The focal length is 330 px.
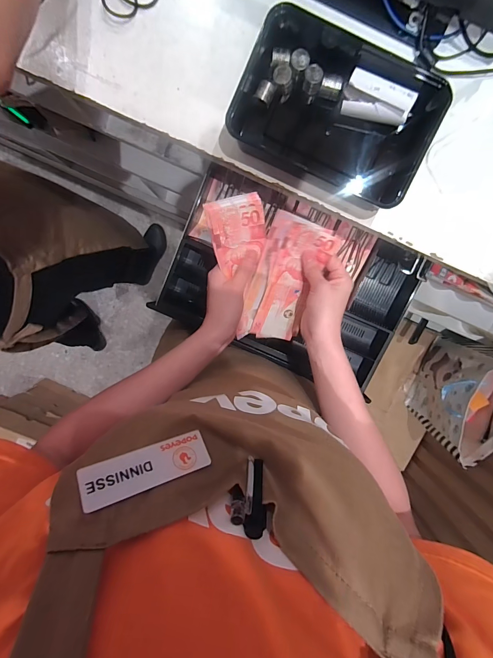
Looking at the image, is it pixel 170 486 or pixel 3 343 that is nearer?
pixel 170 486

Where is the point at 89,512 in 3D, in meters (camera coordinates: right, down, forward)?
(-0.084, 0.097, 0.171)

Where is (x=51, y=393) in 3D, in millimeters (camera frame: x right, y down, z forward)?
(-708, 236, 1175)

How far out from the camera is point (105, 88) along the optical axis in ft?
1.419

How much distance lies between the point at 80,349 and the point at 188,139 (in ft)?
3.625

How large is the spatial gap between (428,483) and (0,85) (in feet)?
4.343

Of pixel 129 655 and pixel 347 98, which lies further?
pixel 347 98

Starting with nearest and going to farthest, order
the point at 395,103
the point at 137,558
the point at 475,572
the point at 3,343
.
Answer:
the point at 137,558
the point at 475,572
the point at 395,103
the point at 3,343

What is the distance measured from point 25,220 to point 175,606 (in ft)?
1.670

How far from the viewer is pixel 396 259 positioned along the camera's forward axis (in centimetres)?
54.2

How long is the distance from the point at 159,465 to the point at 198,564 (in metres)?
0.057

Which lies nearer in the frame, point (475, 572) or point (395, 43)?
point (475, 572)

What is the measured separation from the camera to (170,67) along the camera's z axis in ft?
1.393

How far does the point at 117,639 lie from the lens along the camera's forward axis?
13.5 centimetres

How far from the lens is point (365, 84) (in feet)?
1.264

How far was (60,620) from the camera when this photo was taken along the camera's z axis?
134mm

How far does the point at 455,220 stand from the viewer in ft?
1.465

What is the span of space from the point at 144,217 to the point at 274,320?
3.367 feet

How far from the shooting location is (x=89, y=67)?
0.431 m

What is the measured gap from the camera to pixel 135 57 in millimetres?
428

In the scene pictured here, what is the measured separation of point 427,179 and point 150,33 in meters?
0.406

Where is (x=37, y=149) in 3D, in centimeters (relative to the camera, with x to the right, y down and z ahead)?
(-70.1, -60.1, 109.9)

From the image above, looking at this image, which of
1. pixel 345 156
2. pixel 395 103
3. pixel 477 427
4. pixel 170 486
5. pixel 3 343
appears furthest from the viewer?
pixel 477 427
